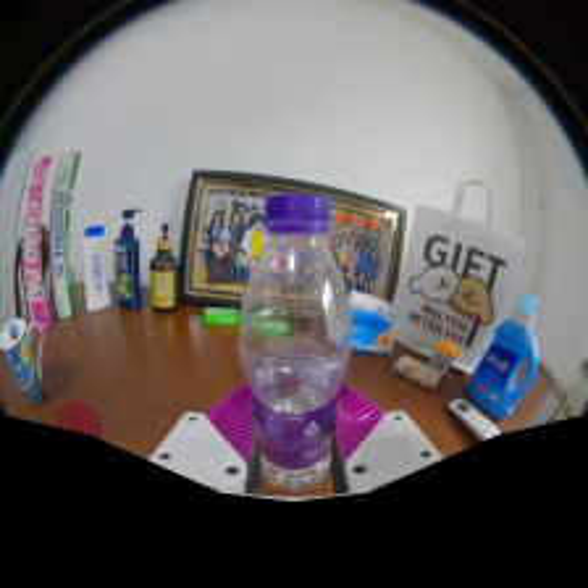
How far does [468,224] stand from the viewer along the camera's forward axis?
0.386 metres

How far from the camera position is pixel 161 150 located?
1.584 ft

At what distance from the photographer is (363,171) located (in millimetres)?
616

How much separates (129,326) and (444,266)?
0.712m

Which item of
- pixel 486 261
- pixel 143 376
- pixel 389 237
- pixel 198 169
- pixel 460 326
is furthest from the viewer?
pixel 389 237

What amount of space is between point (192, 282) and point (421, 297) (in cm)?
56.8

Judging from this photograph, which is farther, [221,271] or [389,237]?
[389,237]

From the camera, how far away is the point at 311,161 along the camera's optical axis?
1.909ft

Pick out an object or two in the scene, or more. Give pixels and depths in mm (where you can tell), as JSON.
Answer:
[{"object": "wooden table", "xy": [158, 355], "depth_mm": 338}, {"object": "dark small bottle", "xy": [164, 271], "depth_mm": 452}, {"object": "white pump bottle", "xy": [98, 266]}, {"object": "clear bottle", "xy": [295, 329]}, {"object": "white bag marked GIFT", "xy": [465, 276], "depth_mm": 405}, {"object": "purple cap", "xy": [297, 213]}]

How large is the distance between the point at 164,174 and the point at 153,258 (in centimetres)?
27.2

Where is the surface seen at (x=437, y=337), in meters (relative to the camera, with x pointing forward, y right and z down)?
(0.464, 0.338, 0.106)

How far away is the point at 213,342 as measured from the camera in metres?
0.420

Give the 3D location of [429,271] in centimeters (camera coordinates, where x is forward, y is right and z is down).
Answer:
(47.6, 31.6, -5.0)

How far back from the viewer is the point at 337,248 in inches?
23.78

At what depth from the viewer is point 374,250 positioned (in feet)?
2.041

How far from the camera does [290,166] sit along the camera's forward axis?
0.577m

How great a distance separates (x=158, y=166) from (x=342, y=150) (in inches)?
21.56
